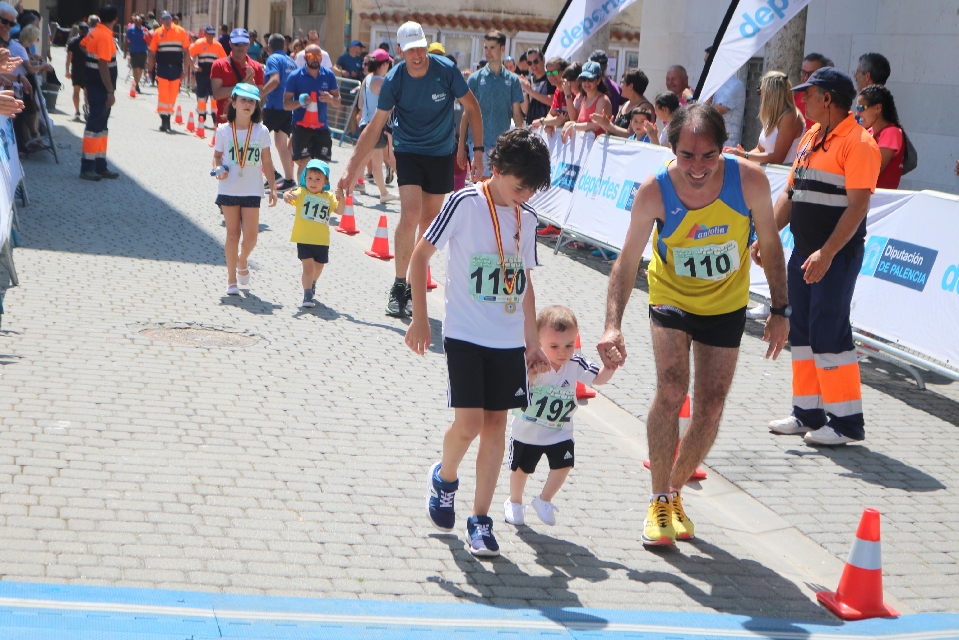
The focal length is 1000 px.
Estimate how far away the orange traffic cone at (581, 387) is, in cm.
593.0
